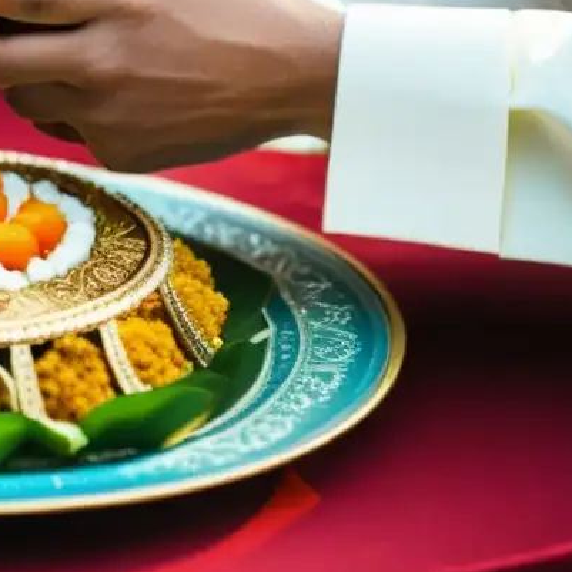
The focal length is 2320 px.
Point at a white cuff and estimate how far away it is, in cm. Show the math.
Location: (421, 129)
Opposite edges: (411, 238), (430, 9)
Size in the image = sqrt((430 - 411)^2 + (238 - 9)^2) = 230 px
Real size ≈ 9.9 cm
Depth = focal length * real size / size in the image = 2320 * 9.9 / 230 = 99.9 cm
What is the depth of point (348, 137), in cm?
99.6
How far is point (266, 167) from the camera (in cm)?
118.8
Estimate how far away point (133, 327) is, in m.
0.92
